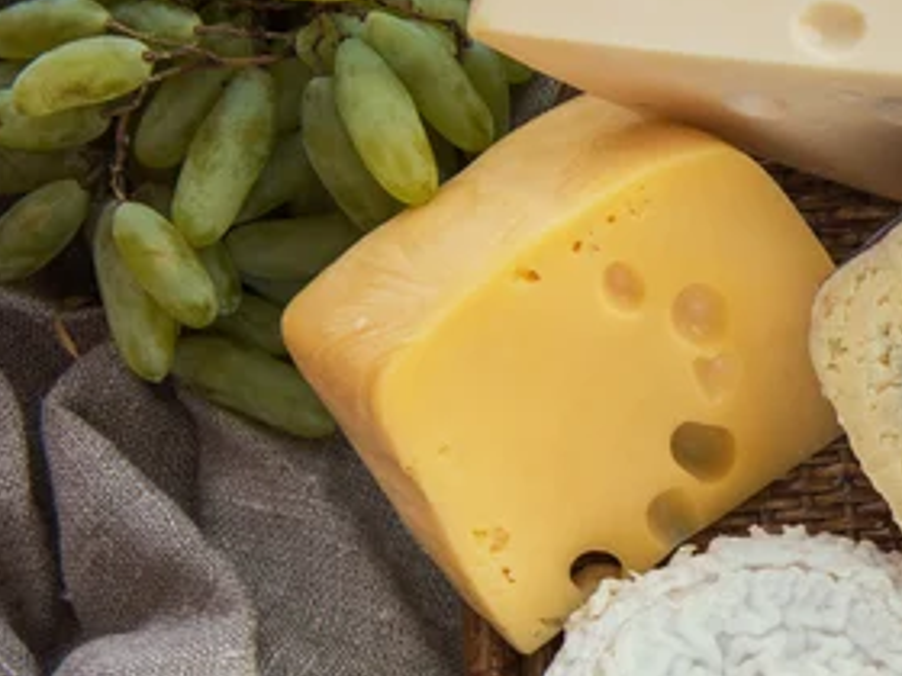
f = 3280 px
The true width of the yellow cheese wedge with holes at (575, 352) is 9.7 cm.
